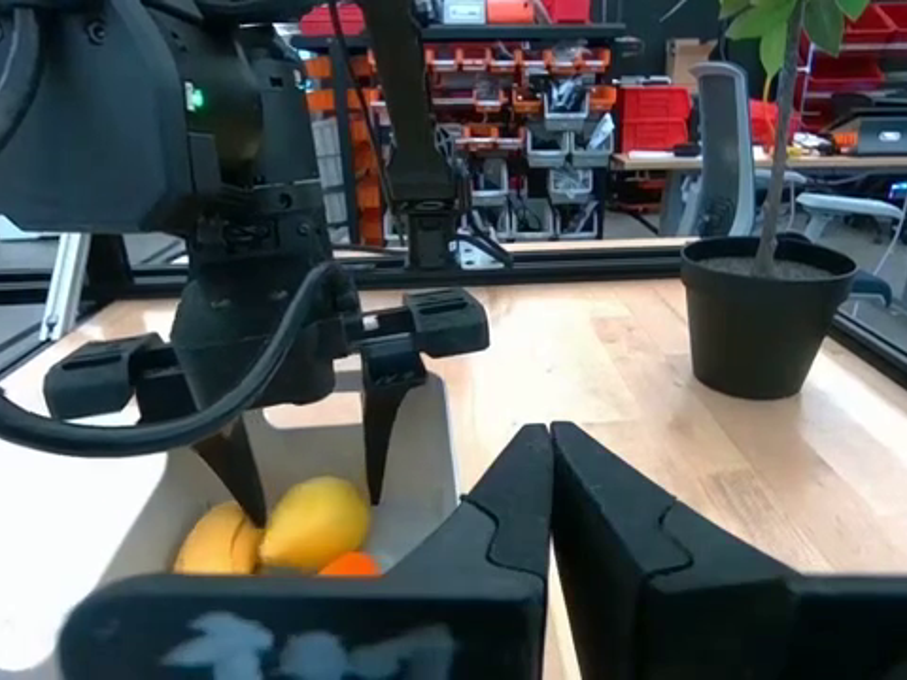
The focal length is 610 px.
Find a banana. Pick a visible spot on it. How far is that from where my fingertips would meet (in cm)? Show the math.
Where the fingertips would meet: pixel (544, 444), depth ≈ 10.9 cm
Banana: pixel (222, 544), depth ≈ 27.6 cm
Ahead = object depth - fingertip depth = 27.6 - 10.9 = 16.7 cm
Right of the fingertips ≈ -13.1 cm
Down from the fingertips ≈ 7.5 cm
Total distance = √(ahead² + right² + down²) = √(16.7² + (-13.1)² + 7.5²) = 22.5 cm
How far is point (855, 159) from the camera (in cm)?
216.6
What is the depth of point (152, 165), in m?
0.162
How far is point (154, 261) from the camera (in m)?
0.778
